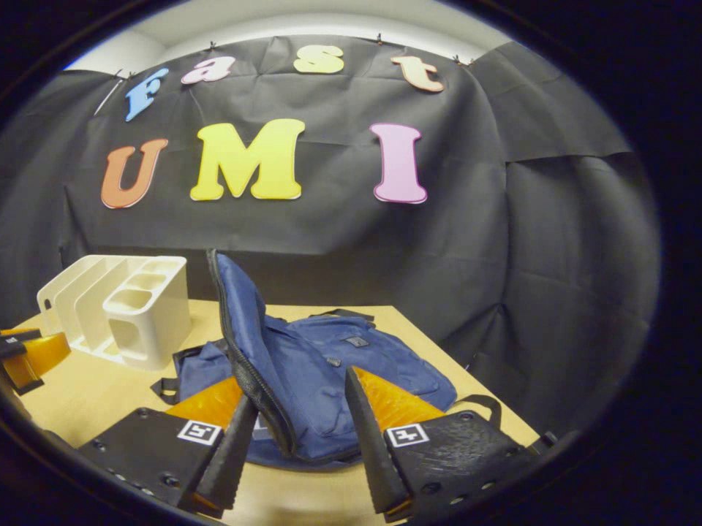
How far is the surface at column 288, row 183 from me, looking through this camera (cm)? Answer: About 63.8 centimetres.
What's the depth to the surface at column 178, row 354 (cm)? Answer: About 30.3 centimetres.
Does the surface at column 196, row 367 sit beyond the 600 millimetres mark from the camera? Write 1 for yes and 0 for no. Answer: 0
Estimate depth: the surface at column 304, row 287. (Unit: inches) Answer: About 27.9 inches.
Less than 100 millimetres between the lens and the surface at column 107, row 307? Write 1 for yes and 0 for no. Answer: 0
